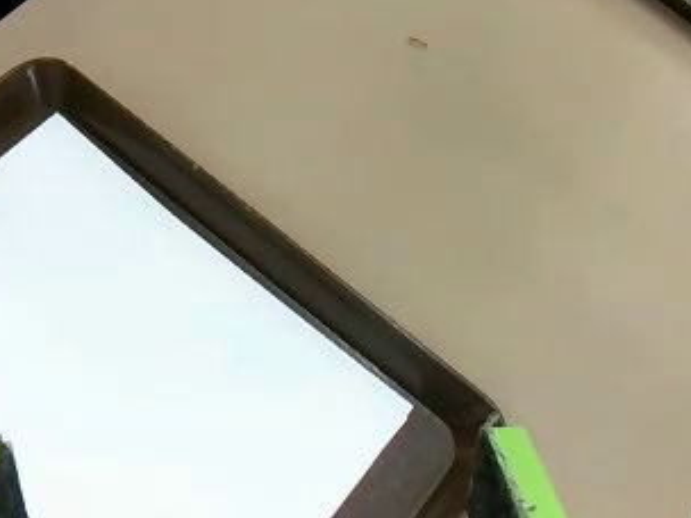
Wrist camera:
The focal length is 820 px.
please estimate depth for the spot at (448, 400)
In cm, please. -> Approximately 48.3 cm
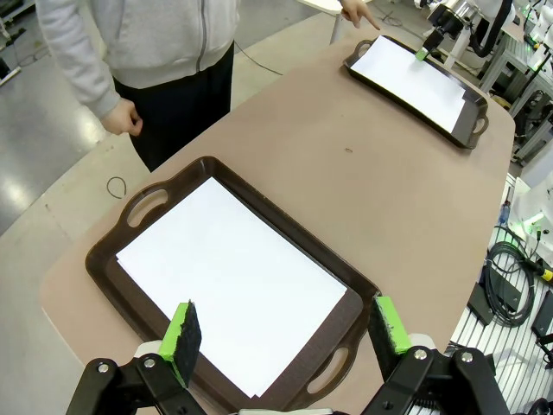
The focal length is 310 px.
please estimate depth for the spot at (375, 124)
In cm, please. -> Approximately 65.5 cm
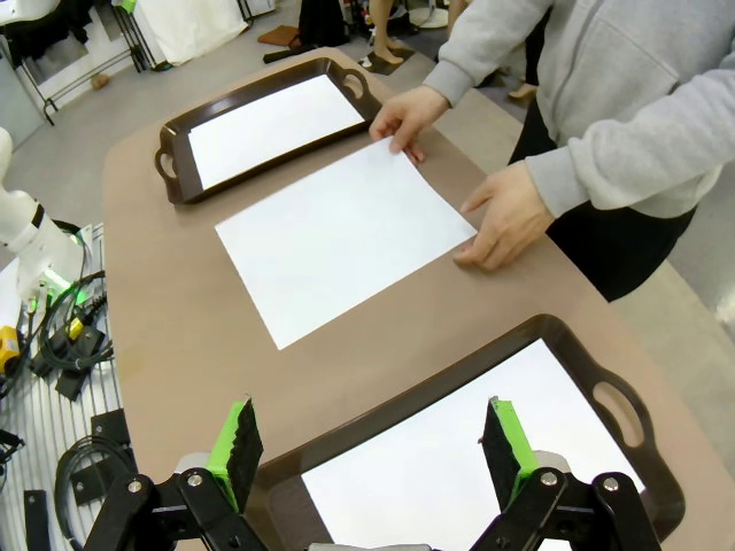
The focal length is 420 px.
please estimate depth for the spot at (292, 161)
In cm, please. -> Approximately 64.9 cm
